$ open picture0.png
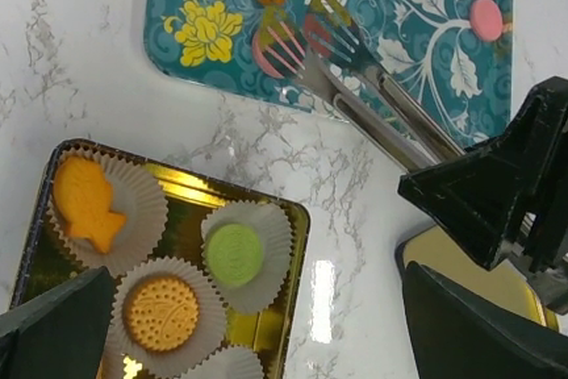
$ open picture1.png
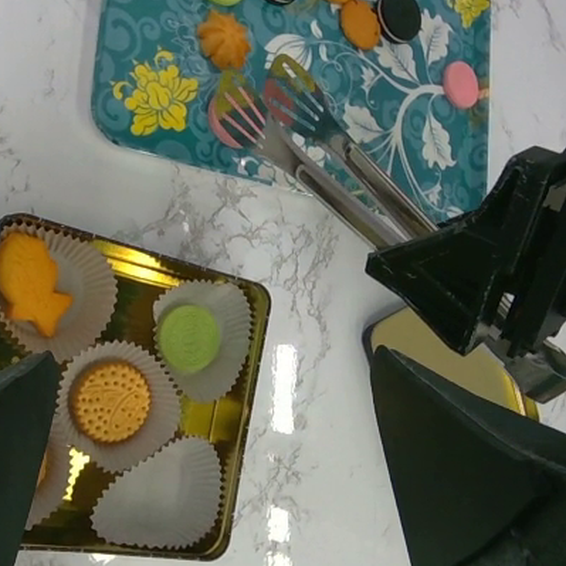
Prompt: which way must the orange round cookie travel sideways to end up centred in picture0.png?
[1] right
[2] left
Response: [1]

